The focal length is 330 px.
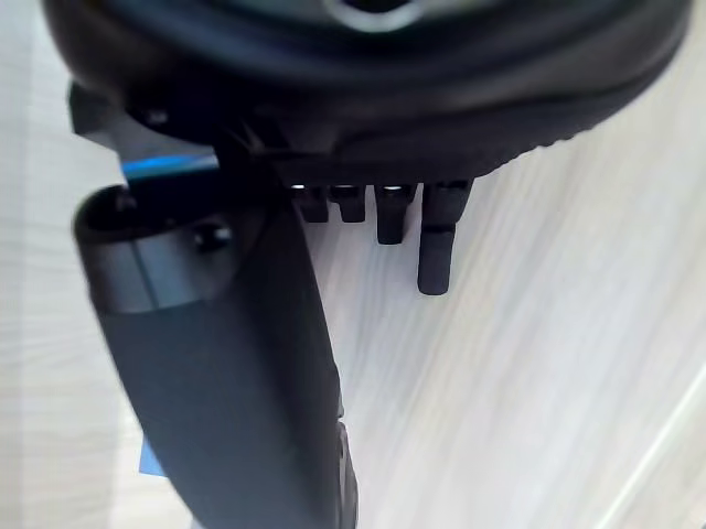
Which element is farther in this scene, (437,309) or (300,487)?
(437,309)

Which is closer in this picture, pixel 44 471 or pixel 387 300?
pixel 387 300

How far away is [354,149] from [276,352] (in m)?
0.039

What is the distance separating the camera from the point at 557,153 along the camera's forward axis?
12.5 cm

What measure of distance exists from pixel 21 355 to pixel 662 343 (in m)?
0.429

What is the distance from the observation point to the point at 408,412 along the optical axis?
175 mm

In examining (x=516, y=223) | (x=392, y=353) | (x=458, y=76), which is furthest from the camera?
(x=392, y=353)

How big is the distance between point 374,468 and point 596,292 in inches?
5.94

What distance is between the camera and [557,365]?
12.2 centimetres

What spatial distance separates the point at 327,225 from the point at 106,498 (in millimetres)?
453

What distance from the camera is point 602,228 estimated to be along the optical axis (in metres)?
0.114

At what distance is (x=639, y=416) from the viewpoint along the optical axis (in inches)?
4.20

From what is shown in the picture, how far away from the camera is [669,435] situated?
10.2cm

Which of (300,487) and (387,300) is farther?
(387,300)

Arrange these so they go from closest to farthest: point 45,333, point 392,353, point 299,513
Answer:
1. point 299,513
2. point 392,353
3. point 45,333

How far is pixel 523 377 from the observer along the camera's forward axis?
0.429ft

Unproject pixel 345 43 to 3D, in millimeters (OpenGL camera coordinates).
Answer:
(-2, 30, -44)

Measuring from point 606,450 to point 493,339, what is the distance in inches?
2.00

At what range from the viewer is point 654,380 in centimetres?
10.4

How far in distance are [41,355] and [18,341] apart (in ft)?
0.079

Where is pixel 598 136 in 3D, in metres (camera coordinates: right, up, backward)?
(0.083, 0.046, -0.115)

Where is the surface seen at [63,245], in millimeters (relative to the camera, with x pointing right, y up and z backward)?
(-236, 18, -261)

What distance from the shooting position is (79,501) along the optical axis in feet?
1.235
